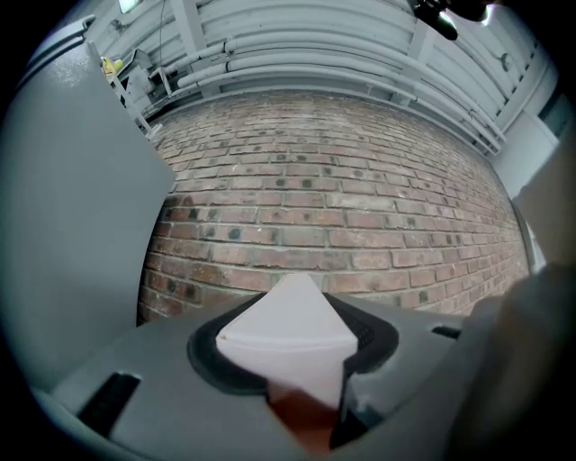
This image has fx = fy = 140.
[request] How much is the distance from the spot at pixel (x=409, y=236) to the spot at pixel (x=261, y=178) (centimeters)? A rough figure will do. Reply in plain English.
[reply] It comes to 51 centimeters.
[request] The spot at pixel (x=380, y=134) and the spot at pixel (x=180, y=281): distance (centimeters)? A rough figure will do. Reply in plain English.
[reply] About 102 centimeters apart.
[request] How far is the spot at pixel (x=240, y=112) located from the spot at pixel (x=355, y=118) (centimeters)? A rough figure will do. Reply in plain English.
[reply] Roughly 66 centimeters in a straight line.
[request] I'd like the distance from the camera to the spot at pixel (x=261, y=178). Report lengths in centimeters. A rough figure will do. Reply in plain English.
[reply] 43 centimeters from the camera.
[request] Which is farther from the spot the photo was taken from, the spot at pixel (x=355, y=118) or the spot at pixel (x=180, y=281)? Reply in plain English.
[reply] The spot at pixel (x=355, y=118) is the more distant one.
